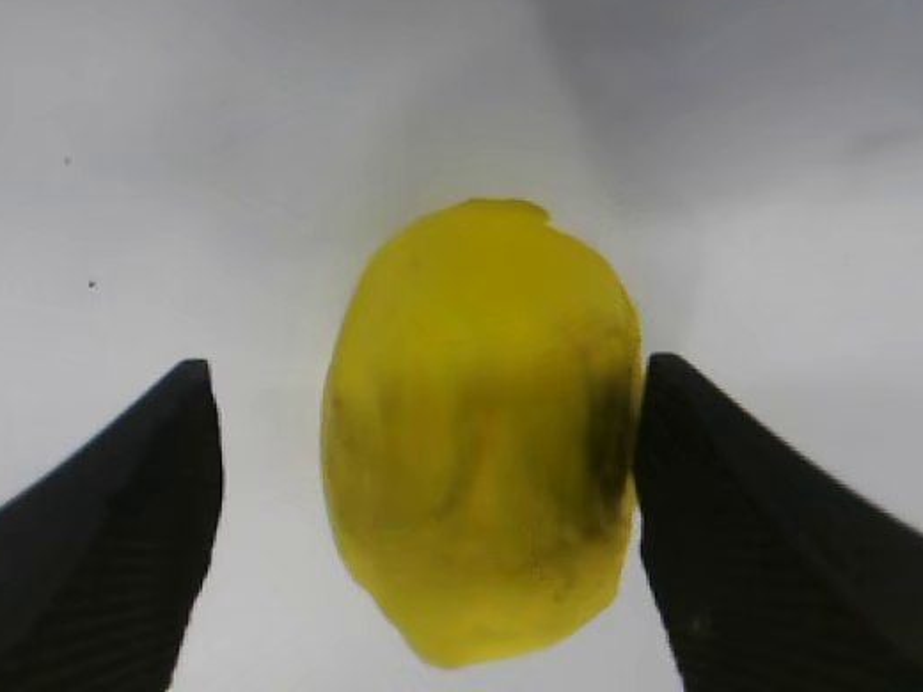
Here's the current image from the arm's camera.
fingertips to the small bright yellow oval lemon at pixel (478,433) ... 1.1 cm.
